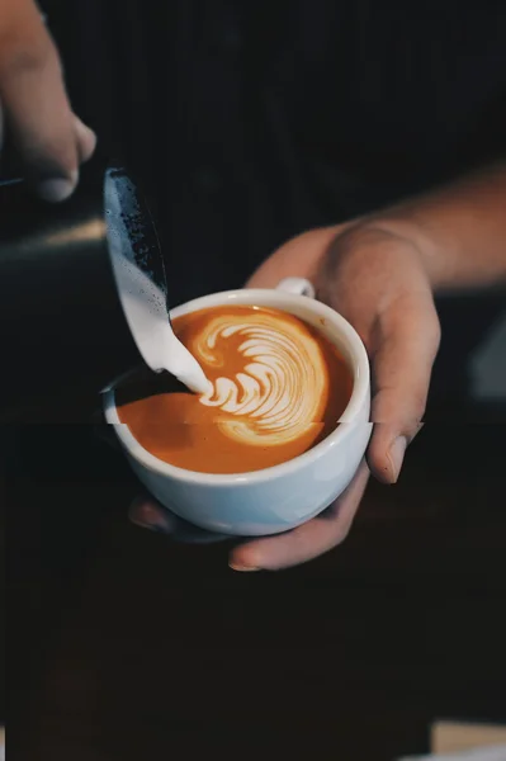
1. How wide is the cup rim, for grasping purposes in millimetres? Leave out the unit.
95
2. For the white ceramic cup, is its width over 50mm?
Yes
